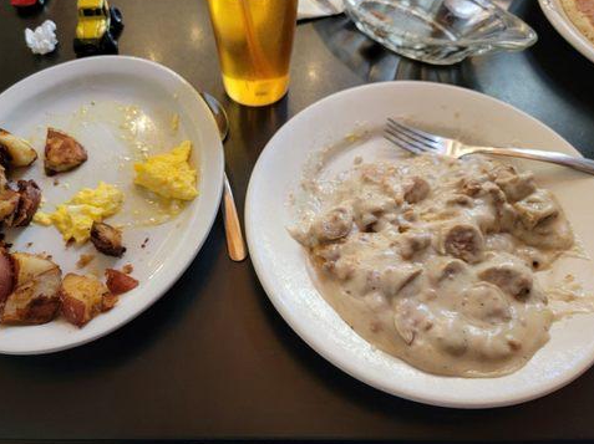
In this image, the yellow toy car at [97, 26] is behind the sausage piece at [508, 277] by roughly 19.8 centimeters.
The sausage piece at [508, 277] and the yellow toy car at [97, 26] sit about 42.5 centimeters from each other.
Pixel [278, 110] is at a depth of 55.8 centimeters.
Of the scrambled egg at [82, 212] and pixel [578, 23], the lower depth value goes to the scrambled egg at [82, 212].
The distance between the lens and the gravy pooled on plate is 42.0 centimeters.
